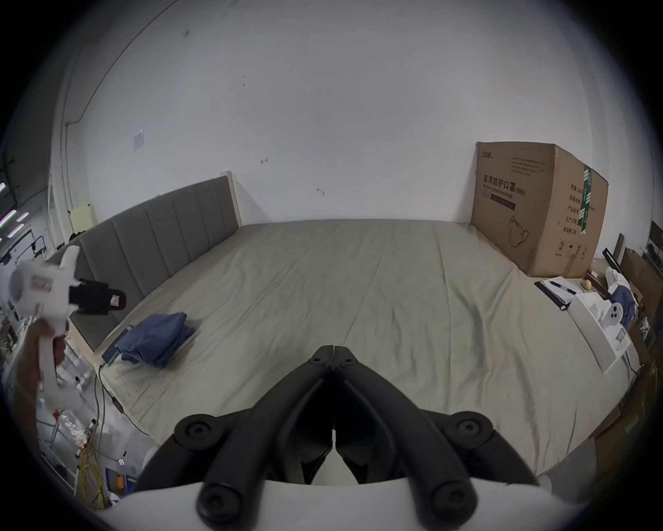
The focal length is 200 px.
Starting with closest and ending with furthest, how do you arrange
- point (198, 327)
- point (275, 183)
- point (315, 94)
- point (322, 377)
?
point (322, 377)
point (198, 327)
point (315, 94)
point (275, 183)

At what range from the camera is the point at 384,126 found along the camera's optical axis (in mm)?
846

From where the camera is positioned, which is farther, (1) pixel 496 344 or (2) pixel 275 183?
(2) pixel 275 183

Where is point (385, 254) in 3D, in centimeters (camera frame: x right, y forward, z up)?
(19.8, 69.7, 4.0)

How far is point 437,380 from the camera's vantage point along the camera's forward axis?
27.8 cm

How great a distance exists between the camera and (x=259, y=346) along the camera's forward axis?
1.260 feet

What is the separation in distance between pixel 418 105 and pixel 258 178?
1.03 m

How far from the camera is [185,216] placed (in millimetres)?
765

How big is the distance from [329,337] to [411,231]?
697mm

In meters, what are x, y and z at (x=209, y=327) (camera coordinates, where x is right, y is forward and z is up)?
(-0.315, 0.431, -0.160)

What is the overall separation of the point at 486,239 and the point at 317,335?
93.0cm

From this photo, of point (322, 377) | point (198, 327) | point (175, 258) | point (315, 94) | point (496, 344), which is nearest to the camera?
point (322, 377)

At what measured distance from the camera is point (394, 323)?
0.41 m

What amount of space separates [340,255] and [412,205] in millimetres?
619

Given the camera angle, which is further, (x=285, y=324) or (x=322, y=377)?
(x=285, y=324)

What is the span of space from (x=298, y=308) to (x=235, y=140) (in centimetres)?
115.1

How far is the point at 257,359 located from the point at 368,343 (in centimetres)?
22.8

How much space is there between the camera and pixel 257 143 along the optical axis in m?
0.98

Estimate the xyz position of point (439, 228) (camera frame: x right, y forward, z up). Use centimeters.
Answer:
(55.8, 91.0, 19.3)

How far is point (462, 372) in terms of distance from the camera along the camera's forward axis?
10.99 inches

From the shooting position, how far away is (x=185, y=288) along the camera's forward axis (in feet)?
1.98

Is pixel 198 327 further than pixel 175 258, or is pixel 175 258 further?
pixel 175 258

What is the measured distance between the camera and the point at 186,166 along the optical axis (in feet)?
3.60
